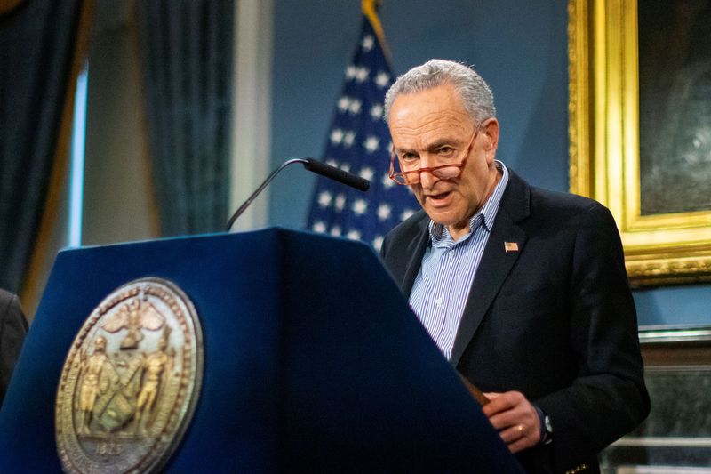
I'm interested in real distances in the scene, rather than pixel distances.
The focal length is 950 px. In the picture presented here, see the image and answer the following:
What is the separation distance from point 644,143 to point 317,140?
6.40 feet

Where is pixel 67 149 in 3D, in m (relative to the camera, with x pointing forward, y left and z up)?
(6.21, 1.88, 0.57)

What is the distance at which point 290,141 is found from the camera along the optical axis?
5.59 m

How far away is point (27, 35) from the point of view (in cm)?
612

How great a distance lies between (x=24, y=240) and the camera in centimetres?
592

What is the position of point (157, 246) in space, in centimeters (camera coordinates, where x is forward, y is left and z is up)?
(125, 26, -1)

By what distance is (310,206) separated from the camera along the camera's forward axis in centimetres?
514

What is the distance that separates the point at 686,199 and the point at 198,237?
3.38 meters

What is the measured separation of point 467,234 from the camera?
7.89ft

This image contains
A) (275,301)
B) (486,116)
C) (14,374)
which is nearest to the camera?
(275,301)

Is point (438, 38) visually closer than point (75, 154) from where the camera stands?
Yes

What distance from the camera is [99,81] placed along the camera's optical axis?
20.6 ft

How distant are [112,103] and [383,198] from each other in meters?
2.23

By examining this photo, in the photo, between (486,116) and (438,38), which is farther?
(438,38)

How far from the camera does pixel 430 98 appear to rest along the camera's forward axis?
2338 millimetres

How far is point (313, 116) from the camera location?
5551 millimetres

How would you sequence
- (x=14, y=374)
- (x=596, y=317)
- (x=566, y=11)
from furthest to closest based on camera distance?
(x=566, y=11) > (x=596, y=317) > (x=14, y=374)

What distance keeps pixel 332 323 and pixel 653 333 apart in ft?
10.3

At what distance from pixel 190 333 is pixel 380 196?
3892 mm

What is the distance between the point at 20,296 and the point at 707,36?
423cm

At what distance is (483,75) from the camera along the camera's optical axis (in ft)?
16.2

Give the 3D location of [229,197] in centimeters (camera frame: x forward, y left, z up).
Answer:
(557, 74, 23)

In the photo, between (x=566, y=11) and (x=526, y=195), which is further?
(x=566, y=11)
